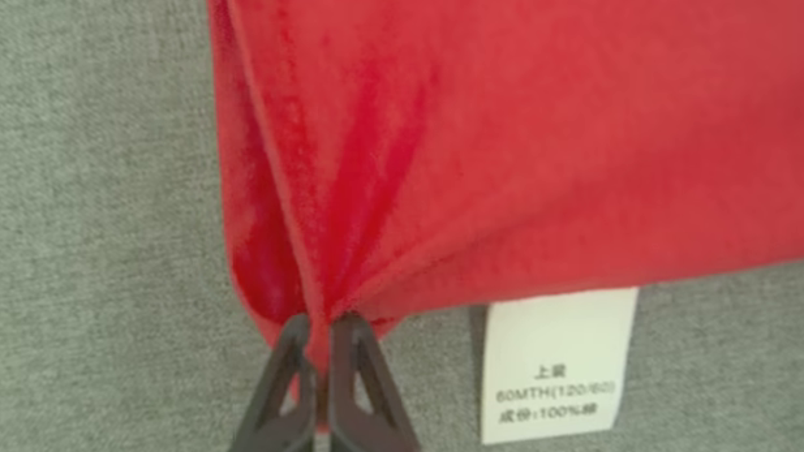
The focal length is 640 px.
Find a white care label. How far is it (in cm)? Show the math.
Pixel: (558, 338)
Edges: (483, 372), (626, 360)
Apparent size = √((626 - 483)² + (372 - 360)²) = 144 px
True size ≈ 2.7 cm
Depth = focal length × true size / apparent size = 640 × 2.7 / 144 = 12.0 cm
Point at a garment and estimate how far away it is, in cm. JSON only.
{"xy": [633, 51], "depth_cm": 11.7}
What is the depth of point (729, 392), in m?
0.119
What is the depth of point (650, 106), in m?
0.116
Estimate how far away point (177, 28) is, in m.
0.121
